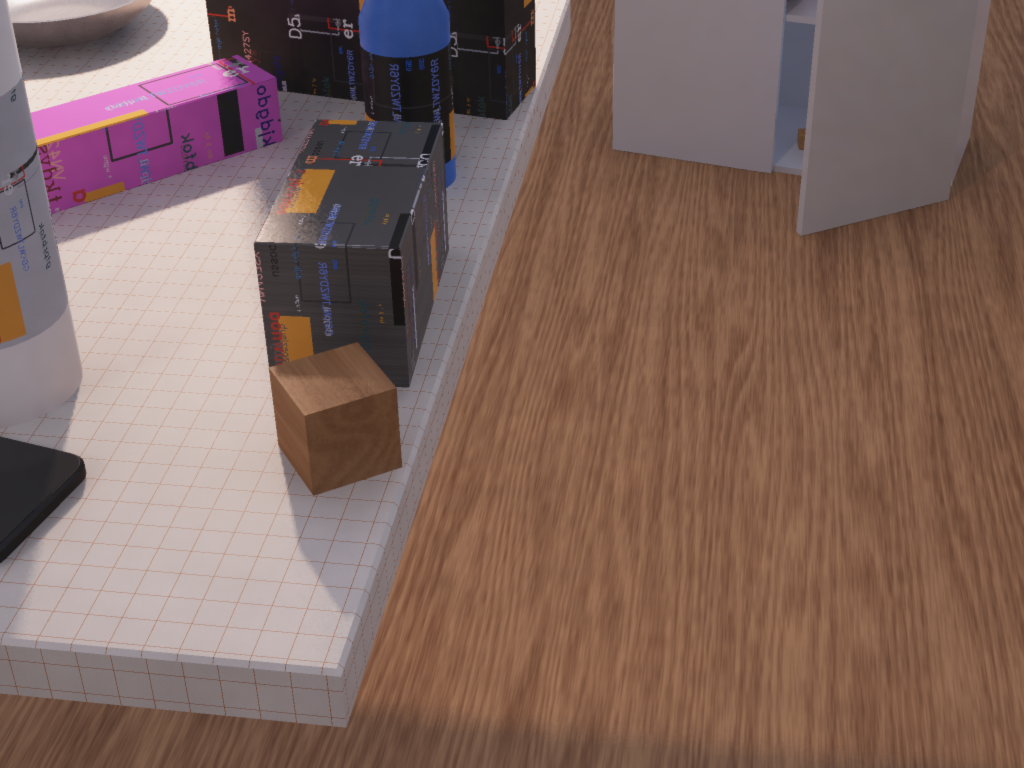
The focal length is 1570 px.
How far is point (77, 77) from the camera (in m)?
1.042
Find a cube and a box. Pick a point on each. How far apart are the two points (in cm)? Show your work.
Cube: pixel (336, 417), depth ≈ 64.4 cm
Box: pixel (356, 244), depth ≈ 68.7 cm
Gap in the image plane ≈ 7.5 cm
Depth gap = 68.7 - 64.4 = 4.3 cm
Distance = √(gap in the image plane² + depth gap²) = √(7.5² + 4.3²) = 8.6 cm
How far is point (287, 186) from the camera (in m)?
0.736
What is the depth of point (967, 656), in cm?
163.5
